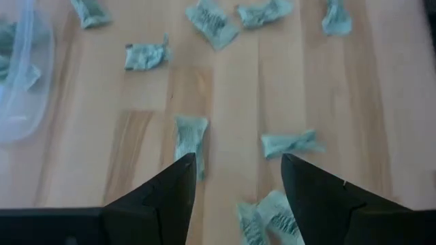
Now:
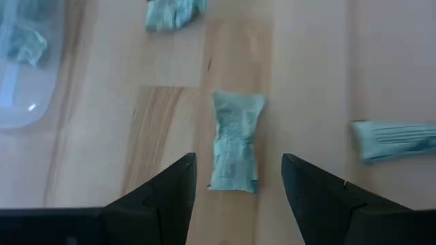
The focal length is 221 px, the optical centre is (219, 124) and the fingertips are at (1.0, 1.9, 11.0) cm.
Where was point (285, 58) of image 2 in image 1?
[221, 94]
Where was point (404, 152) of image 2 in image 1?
[284, 151]
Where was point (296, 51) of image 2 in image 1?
[228, 90]
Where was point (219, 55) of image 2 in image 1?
[178, 90]
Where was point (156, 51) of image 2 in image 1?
[132, 85]
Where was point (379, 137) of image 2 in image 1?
[273, 143]
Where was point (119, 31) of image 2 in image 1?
[102, 68]
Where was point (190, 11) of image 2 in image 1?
[159, 58]
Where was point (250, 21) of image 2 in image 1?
[199, 68]
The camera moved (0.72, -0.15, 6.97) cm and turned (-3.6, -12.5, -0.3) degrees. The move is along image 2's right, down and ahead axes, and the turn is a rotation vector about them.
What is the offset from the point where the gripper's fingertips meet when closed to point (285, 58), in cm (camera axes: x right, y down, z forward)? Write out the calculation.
Same point in image 1: (221, 94)
Lens distortion: small
Corrected for the turn = (221, 94) rotated by (3.6, 12.5, 0.3) degrees = (271, 79)
Shift in y = 79 - 58 = 21 px
Pixels from centre = 79 - 124 = -45 px
Depth = (focal length × move down - pixels from centre × move ahead) / shift = (221 × (-0.15) - (-45) × 6.97) / 21 = (-33.15 - (-313.65)) / 21 = 280.5 / 21 = 13.4 cm
Right of the camera = (x - centre x) × depth / focal length = (285 - 219) × 13.4 / 221 = 4.0 cm
Down from the camera = (y - centre y) × depth / focal length = (58 - 124) × 13.4 / 221 = -4.0 cm
Offset = (right, down, depth) - fingertips = (4.0, -4.0, 13.4) - (1.0, 1.9, 11.0) = (3.0, -5.9, 2.4) cm
Between the fingers? no
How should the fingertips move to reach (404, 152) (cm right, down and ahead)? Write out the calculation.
Same point in image 1: (284, 151)
Lens distortion: small
Corrected for the turn = (284, 151) rotated by (3.6, 12.5, 0.3) degrees = (340, 139)
Shift in x = 340 - 404 = -64 px
Pixels from centre = 340 - 219 = 121 px
Depth = (focal length × move right - pixels from centre × move ahead) / shift = (221 × 0.72 - 121 × 6.97) / (-64) = (159.12 - 843.37) / (-64) = -684.25 / (-64) = 10.7 cm
Right of the camera = (x - centre x) × depth / focal length = (404 - 219) × 10.7 / 221 = 9.0 cm
Down from the camera = (y - centre y) × depth / focal length = (152 - 124) × 10.7 / 221 = 1.4 cm
Offset = (right, down, depth) - fingertips = (9.0, 1.4, 10.7) - (1.0, 1.9, 11.0) = (8.0, -0.5, -0.3) cm
Between the fingers? no
